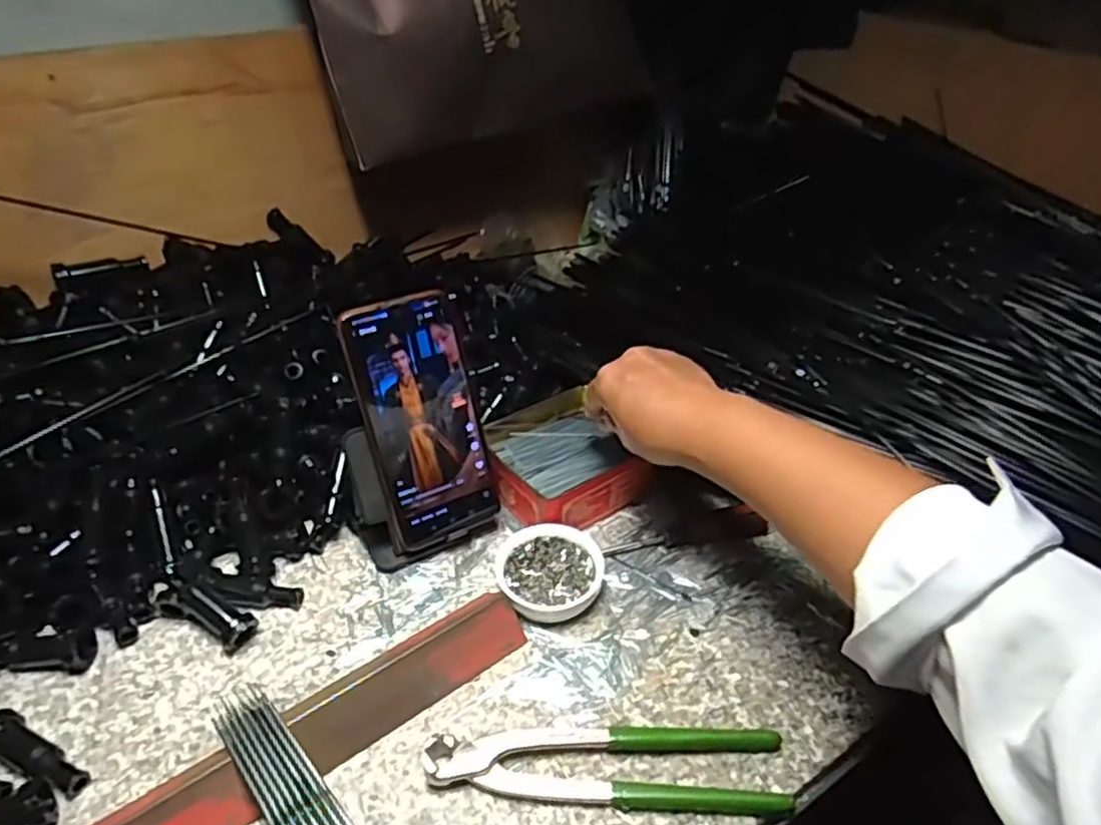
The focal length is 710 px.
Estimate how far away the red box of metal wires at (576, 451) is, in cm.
56.5
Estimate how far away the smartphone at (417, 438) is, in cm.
48.0
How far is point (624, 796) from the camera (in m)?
0.387
